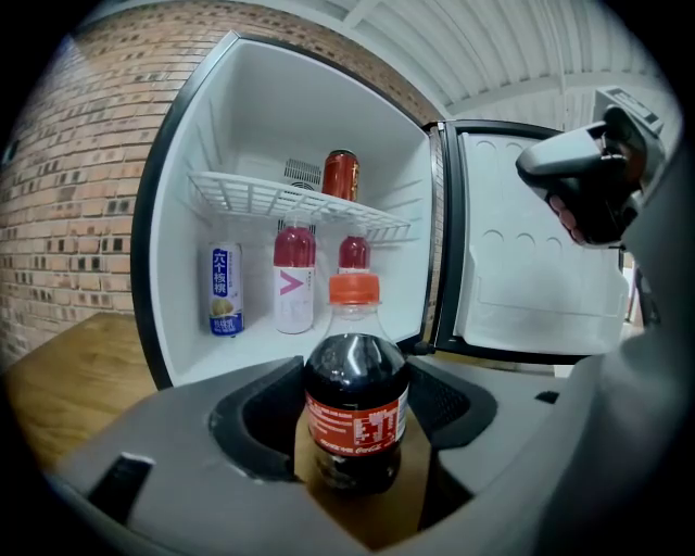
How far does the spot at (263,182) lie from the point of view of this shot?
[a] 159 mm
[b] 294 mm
a

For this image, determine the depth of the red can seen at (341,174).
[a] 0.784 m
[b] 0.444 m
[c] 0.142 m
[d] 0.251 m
d

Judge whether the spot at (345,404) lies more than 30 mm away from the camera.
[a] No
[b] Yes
b

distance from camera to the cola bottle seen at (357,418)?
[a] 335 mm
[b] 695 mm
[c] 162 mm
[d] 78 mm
d

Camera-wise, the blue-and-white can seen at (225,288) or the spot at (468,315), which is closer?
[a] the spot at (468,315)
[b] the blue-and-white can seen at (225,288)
b

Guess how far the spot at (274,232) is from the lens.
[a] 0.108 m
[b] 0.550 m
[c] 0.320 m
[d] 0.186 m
c

